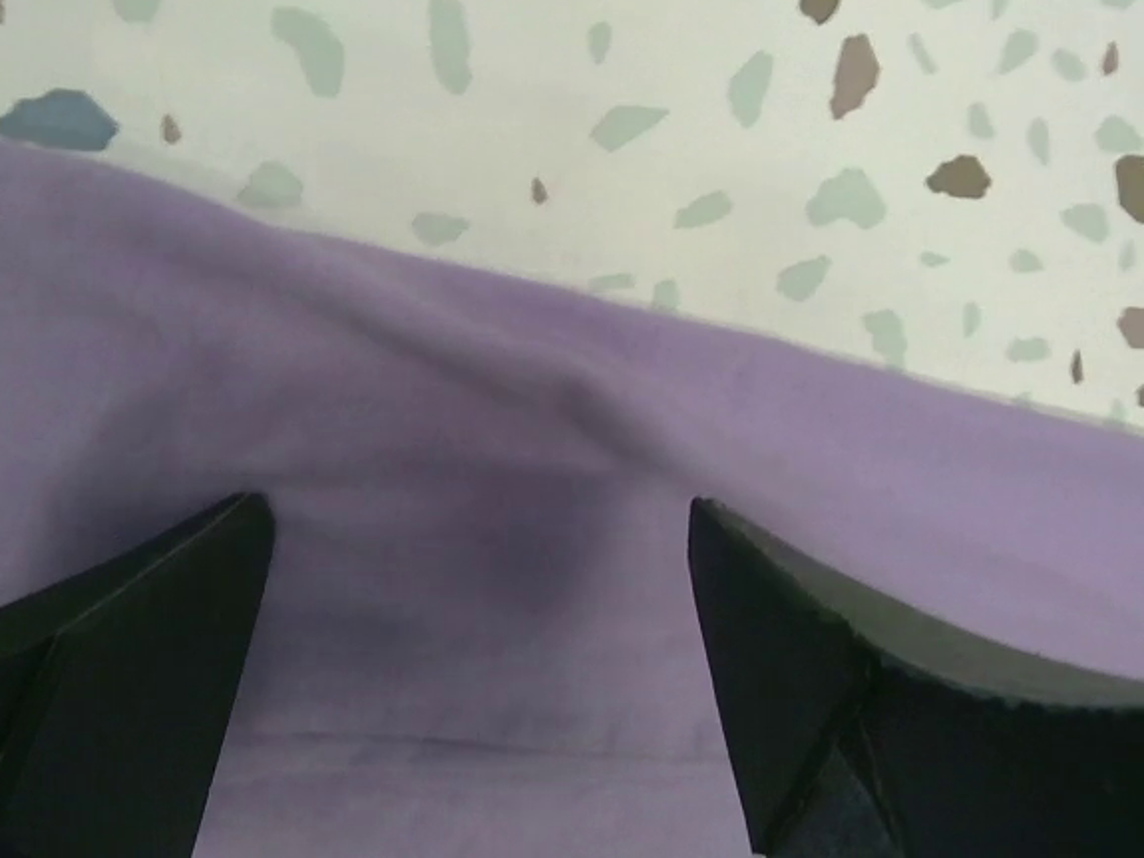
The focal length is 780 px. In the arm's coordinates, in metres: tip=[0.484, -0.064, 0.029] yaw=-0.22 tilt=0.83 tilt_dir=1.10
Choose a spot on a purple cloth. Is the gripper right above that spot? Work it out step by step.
Purple cloth: at (468, 421)
Where the gripper would land: (460, 499)
Error right in the picture ≈ 0.002 m
Error up in the picture ≈ 0.016 m
Picture right, in the arm's axes = (cos(yaw), sin(yaw)) = (cos(-0.22), sin(-0.22)) = (0.976, -0.218)
Picture up, in the arm's axes = (-sin(yaw), cos(yaw)) = (0.218, 0.976)
Move = error right × picture right + error up × picture up = 0.002 × (0.976, -0.218) + 0.016 × (0.218, 0.976) = (0.005, 0.015) m
Target = tip + move = (0.484, -0.064) + (0.005, 0.015) = (0.489, -0.049) m
Distance to move = √(0.005² + 0.015²) = 0.016 m
Lined up (within 0.02 m)? 0.016 < 0.02, so yes
